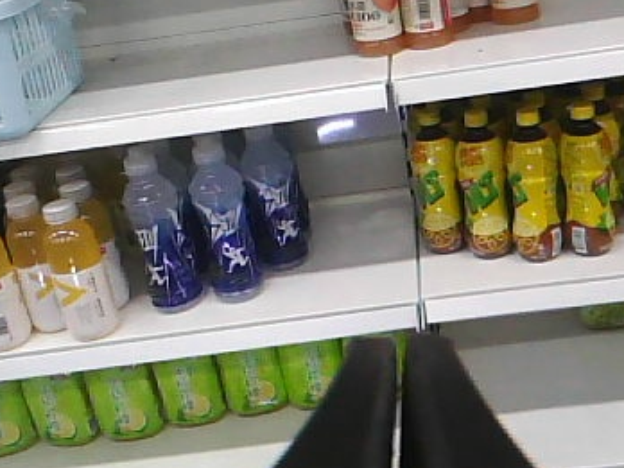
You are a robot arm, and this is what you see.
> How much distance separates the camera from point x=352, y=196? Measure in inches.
57.3 in.
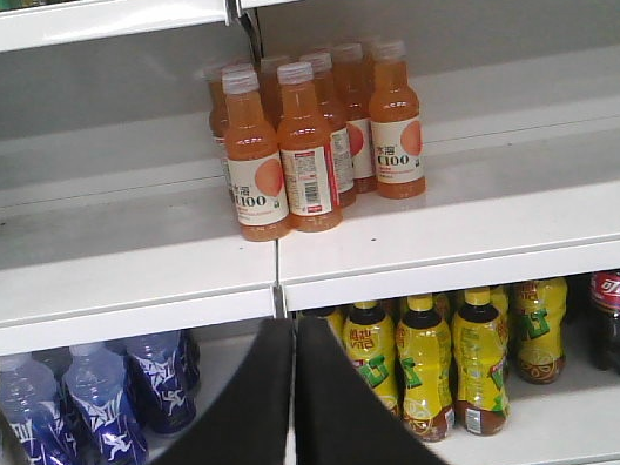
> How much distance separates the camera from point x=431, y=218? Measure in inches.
27.4 in.
